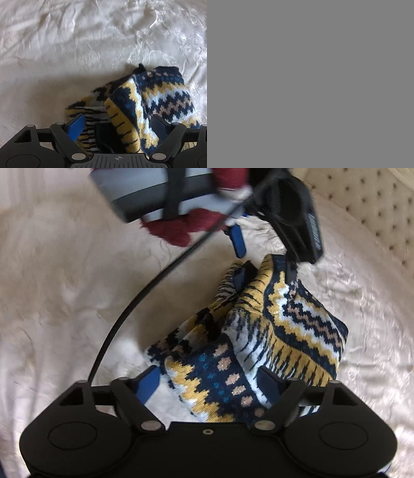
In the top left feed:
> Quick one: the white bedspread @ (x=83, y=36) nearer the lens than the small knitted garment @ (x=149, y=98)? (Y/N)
N.
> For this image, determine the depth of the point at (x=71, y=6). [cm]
About 31.5 cm.
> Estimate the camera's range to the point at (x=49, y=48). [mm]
About 242 mm.
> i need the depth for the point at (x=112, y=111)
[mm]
About 153 mm.
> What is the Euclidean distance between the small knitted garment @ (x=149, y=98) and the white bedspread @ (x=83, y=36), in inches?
About 7.3 in.
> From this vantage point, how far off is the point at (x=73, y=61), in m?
About 0.241 m.
